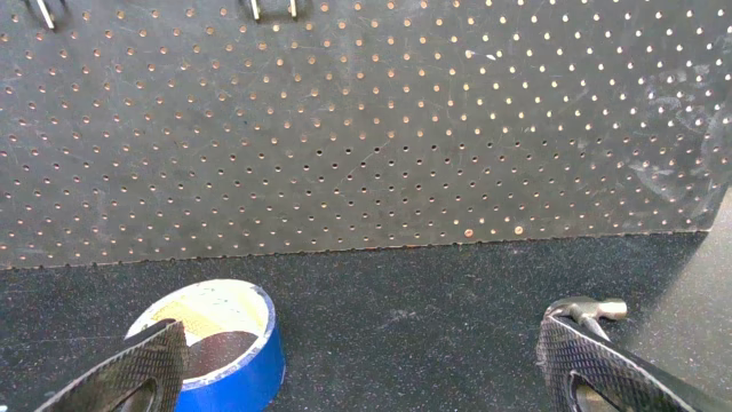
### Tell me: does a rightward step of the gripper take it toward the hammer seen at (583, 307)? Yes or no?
yes

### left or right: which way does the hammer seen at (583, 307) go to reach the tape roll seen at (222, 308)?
left

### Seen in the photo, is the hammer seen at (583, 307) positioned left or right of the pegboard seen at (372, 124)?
right

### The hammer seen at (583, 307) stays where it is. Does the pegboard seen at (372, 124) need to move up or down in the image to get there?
down

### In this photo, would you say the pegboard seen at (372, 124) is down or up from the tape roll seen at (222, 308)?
up

